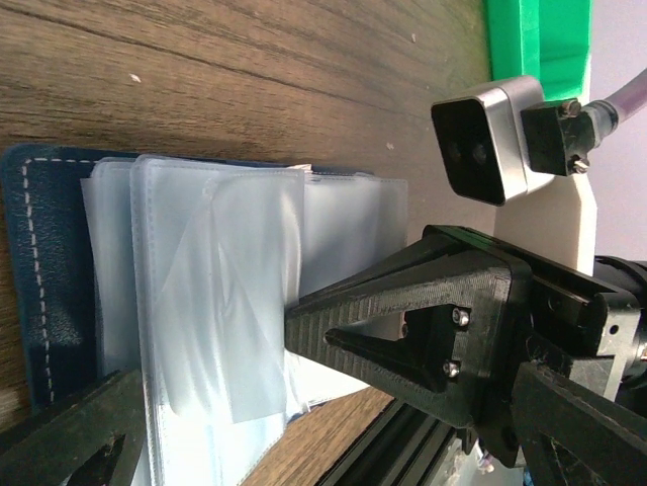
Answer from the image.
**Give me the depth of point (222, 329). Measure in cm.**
11.1cm.

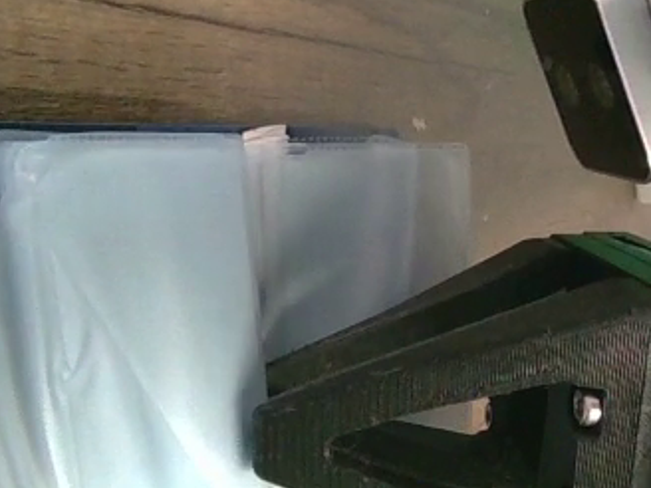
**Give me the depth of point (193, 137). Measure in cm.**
14.1cm.

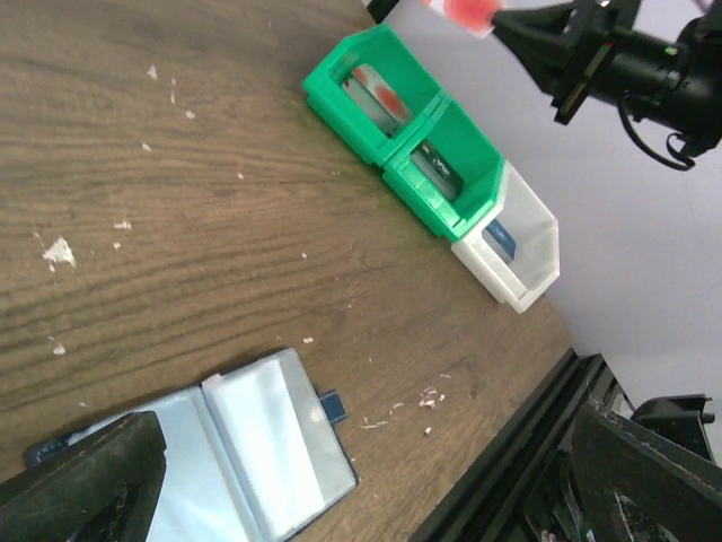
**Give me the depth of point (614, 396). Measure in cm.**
65.9cm.

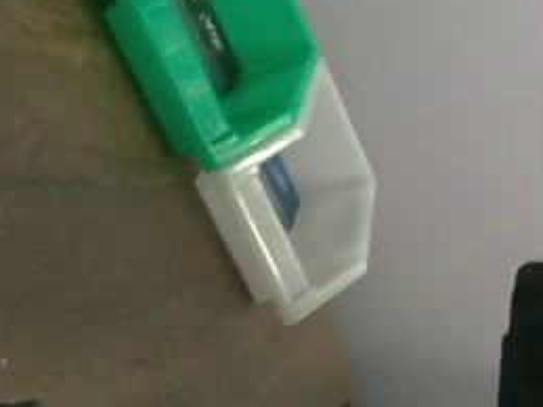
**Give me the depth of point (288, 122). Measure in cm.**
53.0cm.

